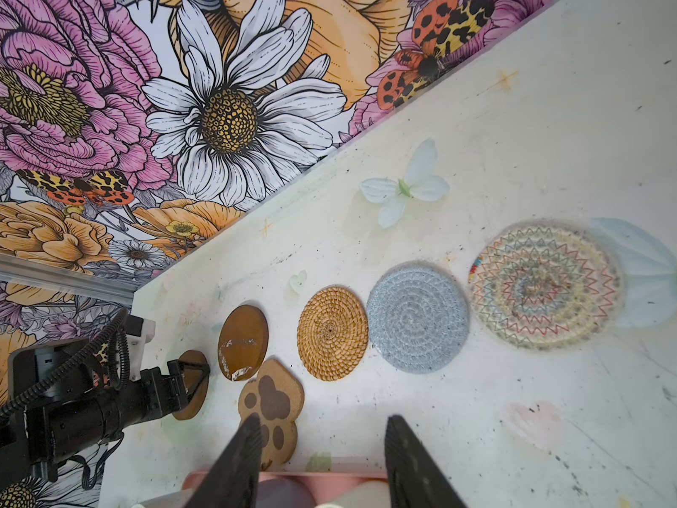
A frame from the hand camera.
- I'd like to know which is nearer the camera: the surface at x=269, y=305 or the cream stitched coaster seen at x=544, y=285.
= cream stitched coaster seen at x=544, y=285
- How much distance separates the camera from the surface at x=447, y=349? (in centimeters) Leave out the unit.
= 27.0
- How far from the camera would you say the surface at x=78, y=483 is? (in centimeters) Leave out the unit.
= 57.7
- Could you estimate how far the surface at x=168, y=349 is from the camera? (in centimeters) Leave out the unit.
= 56.6
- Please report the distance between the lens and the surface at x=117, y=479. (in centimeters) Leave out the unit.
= 53.0
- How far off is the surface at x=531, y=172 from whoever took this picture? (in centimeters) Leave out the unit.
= 28.7
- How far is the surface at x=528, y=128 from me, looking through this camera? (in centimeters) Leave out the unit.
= 30.2
